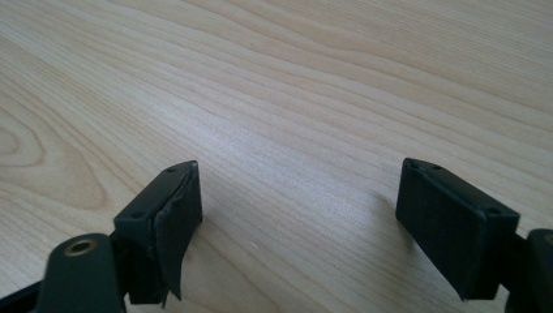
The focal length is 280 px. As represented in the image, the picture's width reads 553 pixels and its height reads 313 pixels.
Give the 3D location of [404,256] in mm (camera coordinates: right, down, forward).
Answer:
(48, 38, 106)

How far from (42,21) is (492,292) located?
239 mm

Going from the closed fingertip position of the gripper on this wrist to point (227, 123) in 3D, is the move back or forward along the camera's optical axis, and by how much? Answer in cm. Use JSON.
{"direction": "forward", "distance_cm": 1.9}

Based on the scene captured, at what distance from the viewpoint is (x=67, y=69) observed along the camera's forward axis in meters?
0.146

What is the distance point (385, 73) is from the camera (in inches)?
5.73

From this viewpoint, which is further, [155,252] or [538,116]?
[538,116]

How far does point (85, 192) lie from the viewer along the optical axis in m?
0.116

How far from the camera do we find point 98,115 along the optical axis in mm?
133

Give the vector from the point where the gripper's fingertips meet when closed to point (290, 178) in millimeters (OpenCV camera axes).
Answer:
(-3, 3, 7)

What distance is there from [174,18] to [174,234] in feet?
0.462

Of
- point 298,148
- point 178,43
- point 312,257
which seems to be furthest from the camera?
point 178,43

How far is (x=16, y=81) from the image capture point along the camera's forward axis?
0.143 meters

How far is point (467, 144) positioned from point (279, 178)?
3.40 inches

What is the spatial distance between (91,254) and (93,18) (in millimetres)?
164

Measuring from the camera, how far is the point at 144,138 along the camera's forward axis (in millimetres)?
128

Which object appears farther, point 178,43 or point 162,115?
point 178,43

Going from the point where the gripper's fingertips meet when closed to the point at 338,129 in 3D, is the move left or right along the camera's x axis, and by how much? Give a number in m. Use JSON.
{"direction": "right", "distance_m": 0.020}

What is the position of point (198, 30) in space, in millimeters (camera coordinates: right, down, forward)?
(-44, -71, 160)

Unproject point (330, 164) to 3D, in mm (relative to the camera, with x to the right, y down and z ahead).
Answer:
(23, 4, 122)

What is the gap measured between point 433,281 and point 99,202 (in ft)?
0.434

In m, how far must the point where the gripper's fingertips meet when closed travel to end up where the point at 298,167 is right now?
0.009

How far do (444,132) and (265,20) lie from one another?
113mm

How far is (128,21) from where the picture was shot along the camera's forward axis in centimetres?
16.4

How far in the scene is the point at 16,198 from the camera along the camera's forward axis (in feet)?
0.376

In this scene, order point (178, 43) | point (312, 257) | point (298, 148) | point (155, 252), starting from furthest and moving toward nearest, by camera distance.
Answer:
point (178, 43) > point (298, 148) > point (312, 257) > point (155, 252)

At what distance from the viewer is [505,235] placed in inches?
2.46

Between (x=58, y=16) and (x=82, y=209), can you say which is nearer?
(x=82, y=209)
